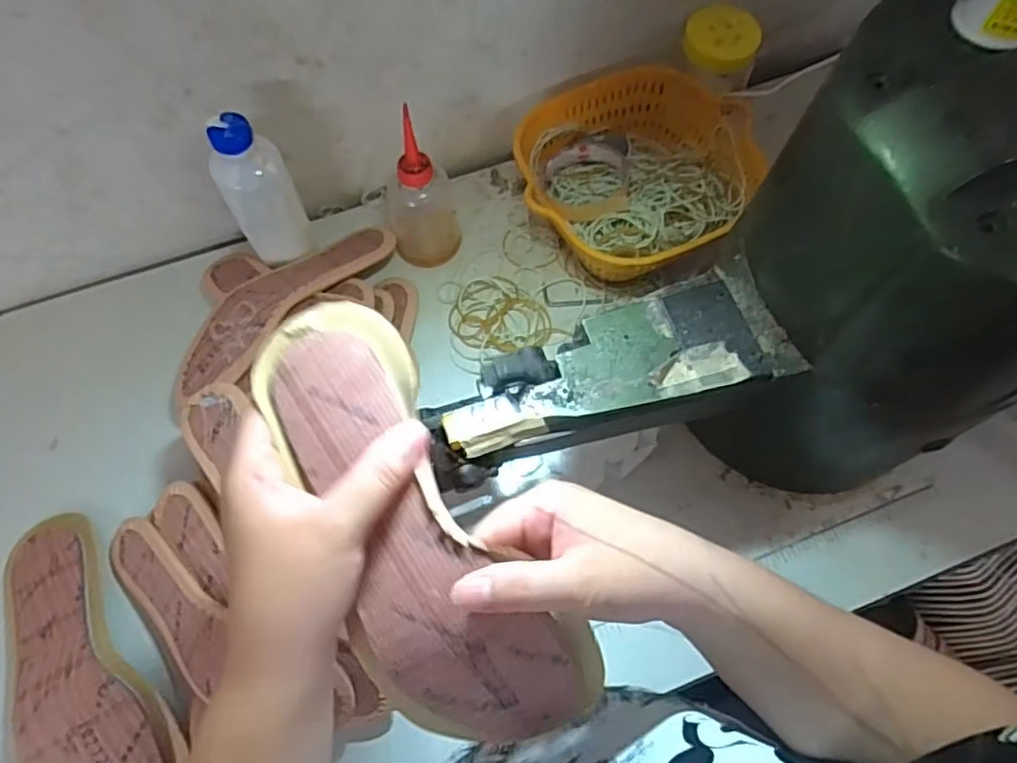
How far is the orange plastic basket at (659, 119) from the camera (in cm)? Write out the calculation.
Edge pixels: (526, 208), (748, 116)
True size: about 23.4 cm
Apparent size = sqrt((748 - 526)^2 + (208 - 116)^2) = 240 px
Focal length: about 640 px
Distance = focal length * true size / apparent size = 640 * 23.4 / 240 = 62.4 cm
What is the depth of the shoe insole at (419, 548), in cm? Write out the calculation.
Edge pixels: (272, 334), (536, 737)
True size: about 23.6 cm
Apparent size = sqrt((536 - 272)^2 + (737 - 334)^2) = 482 px
Distance = focal length * true size / apparent size = 640 * 23.6 / 482 = 31.3 cm
